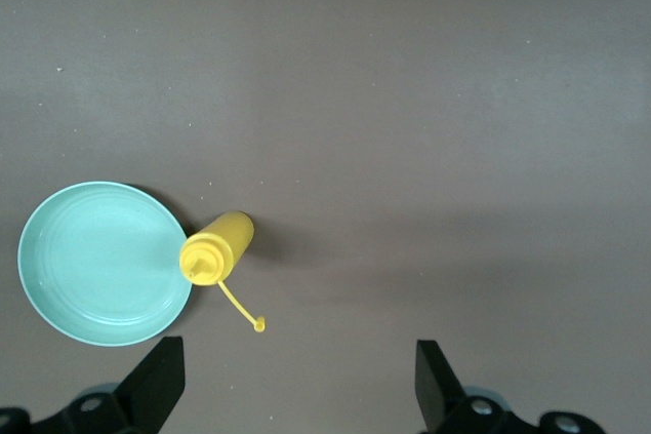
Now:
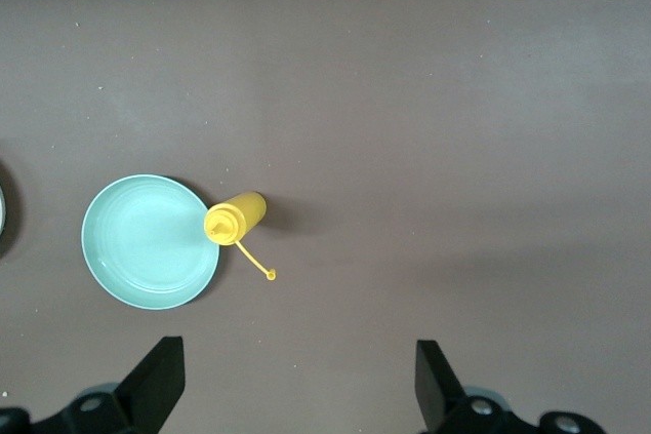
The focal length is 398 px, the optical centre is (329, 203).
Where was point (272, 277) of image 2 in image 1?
[260, 328]
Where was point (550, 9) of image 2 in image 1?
[596, 35]
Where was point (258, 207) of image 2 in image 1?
[245, 233]
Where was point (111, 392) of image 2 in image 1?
on the gripper
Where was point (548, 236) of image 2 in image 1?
[570, 287]
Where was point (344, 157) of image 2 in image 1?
[352, 180]
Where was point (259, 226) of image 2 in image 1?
[244, 254]
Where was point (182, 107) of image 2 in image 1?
[162, 103]
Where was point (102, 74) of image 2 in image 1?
[62, 52]
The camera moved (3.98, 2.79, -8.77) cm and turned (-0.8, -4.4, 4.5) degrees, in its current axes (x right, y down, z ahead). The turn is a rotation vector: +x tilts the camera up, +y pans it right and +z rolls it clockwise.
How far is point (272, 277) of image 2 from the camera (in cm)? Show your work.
Same point in image 1: (260, 328)
Lens distortion: small
Without the rotation = (260, 328) rotated by (0.8, 4.4, -4.5) degrees = (301, 325)
Disparity in y = 325 - 277 = 48 px
Pixels from centre = 325 - 203 = 122 px
Depth = (focal length × move down - pixels from centre × move ahead) / disparity = (398 × 2.79 - 122 × (-8.77)) / 48 = (1110.42 - (-1069.94)) / 48 = 2180.36 / 48 = 45.4 cm
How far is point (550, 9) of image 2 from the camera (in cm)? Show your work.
Same point in image 1: (596, 35)
Lens distortion: small
Without the rotation = (596, 35) rotated by (0.8, 4.4, -4.5) degrees = (629, -4)
Disparity in x = 629 - 550 = 79 px
Pixels from centre = 629 - 329 = 300 px
Depth = (focal length × move right - pixels from centre × move ahead) / disparity = (398 × 3.98 - 300 × (-8.77)) / 79 = (1584.04 - (-2631)) / 79 = 4215.04 / 79 = 53.4 cm
